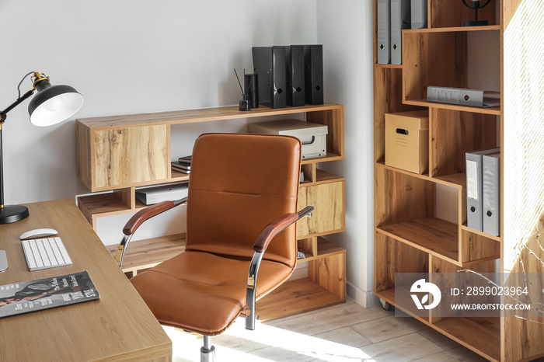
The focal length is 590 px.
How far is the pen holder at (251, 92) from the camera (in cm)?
323.0
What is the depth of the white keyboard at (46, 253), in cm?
198.9
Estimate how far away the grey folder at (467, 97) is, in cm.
260.5
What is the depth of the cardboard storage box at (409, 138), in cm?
302.5
